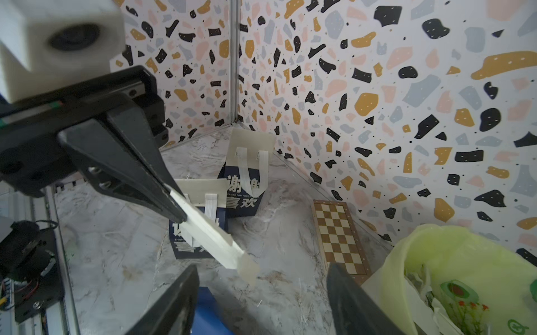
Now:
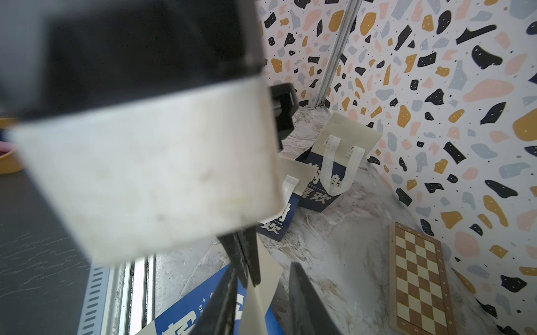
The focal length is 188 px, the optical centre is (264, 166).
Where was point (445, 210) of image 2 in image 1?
[342, 177]
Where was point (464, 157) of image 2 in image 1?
[339, 136]
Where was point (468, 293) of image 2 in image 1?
[372, 232]
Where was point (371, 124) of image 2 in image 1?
[277, 127]
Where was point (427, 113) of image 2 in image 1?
[309, 110]
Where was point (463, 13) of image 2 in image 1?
[306, 37]
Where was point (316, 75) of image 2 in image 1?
[223, 96]
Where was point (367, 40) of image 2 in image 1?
[253, 62]
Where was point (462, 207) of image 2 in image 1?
[350, 171]
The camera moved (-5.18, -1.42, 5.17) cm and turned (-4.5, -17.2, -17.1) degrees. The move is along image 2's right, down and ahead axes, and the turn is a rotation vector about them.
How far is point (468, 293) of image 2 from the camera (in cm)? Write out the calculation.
In image 1: (372, 232)
Lens distortion: small, but non-square pixels can throw off triangulation
Depth by eye ≈ 48.1 cm
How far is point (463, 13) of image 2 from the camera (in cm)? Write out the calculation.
In image 1: (306, 37)
Lens distortion: small, but non-square pixels can throw off triangulation
Depth by eye ≈ 42.0 cm
